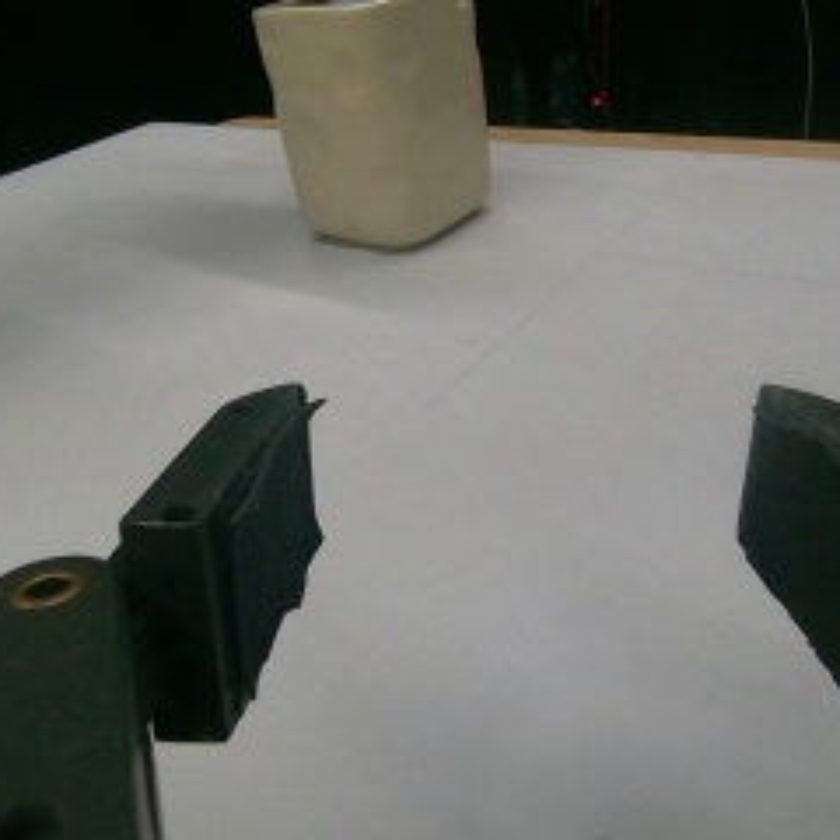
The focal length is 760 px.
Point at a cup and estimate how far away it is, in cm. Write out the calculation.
Position in the image: (379, 120)
Opposite edges: (282, 132), (484, 111)
Size in pixels = √((484 − 282)² + (132 − 111)²) = 203 px
Real size ≈ 9.5 cm
Depth = focal length × real size ÷ size in pixels = 760 × 9.5 ÷ 203 = 35.6 cm
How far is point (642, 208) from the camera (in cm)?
37.6
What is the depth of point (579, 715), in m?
0.155
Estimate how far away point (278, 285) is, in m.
0.351
